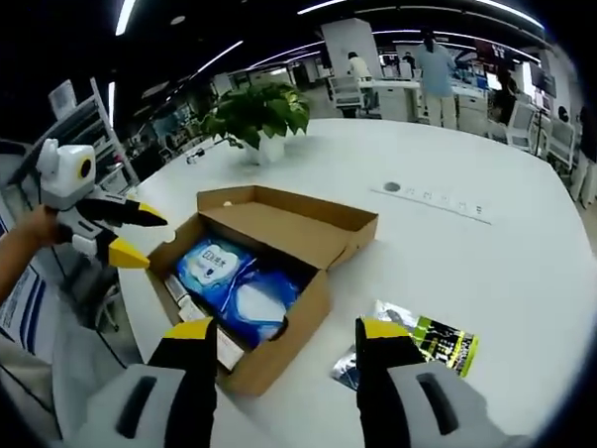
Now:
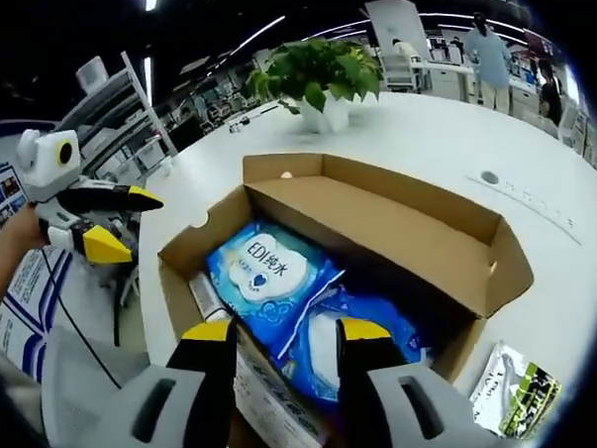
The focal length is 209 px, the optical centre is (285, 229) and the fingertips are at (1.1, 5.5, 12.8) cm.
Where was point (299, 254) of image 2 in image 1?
[233, 253]
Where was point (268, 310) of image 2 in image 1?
[216, 288]
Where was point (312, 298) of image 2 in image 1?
[237, 275]
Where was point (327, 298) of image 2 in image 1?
[249, 277]
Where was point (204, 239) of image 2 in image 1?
[173, 251]
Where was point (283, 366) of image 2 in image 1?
[223, 314]
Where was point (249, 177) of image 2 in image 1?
[202, 207]
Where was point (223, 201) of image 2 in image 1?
[185, 224]
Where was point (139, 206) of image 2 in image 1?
[143, 221]
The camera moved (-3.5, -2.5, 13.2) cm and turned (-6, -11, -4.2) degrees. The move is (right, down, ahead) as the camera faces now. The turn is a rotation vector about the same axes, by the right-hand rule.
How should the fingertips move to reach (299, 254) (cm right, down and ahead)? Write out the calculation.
Match in image 1: (233, 253)
Lens distortion: too large to triangulate
Depth by eye ≈ 21.4 cm
Right of the camera = (x - centre x) * depth / focal length = (299 - 285) * 21.4 / 209 = 1.4 cm
Down from the camera = (y - centre y) * depth / focal length = (254 - 229) * 21.4 / 209 = 2.6 cm
Offset = (right, down, depth) - fingertips = (1.4, 2.6, 21.4) - (1.1, 5.5, 12.8) = (0.3, -2.9, 8.6) cm
Between the fingers? no
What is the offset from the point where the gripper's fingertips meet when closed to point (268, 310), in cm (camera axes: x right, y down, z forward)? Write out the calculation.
Match in image 1: (216, 288)
Lens distortion: small
Corrected for the turn = (216, 288) rotated by (6, 11, 4.2) degrees = (256, 259)
Shift in y = 259 - 310 = -51 px
Pixels from centre = 259 - 229 = 30 px
Depth = (focal length * move down - pixels from centre * move ahead) / shift = (209 * (-2.5) - 30 * 13.2) / (-51) = (-522.5 - 396) / (-51) = -918.5 / (-51) = 18.0 cm
Right of the camera ≈ -1.5 cm
Down from the camera ≈ 7.4 cm
Offset = (right, down, depth) - fingertips = (-1.5, 7.4, 18.0) - (1.1, 5.5, 12.8) = (-2.6, 1.9, 5.2) cm
Between the fingers? no
